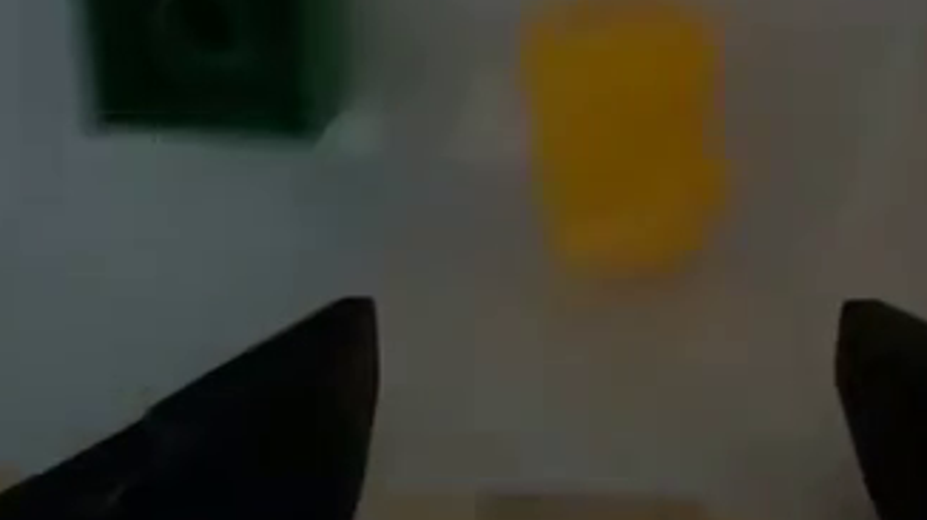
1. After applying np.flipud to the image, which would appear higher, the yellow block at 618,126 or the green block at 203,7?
the yellow block
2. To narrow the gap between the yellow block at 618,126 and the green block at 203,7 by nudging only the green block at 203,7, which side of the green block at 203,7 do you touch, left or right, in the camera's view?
left
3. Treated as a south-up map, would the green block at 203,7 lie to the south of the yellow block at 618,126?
yes
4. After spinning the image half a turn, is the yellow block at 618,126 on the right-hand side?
no
